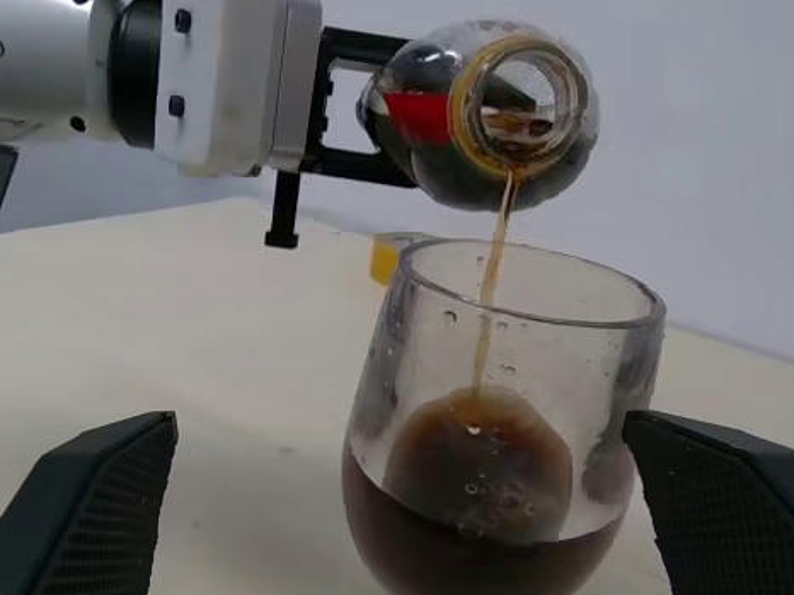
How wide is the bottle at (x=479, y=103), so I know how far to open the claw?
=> 51 millimetres.
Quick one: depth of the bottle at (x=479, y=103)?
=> 157 millimetres.
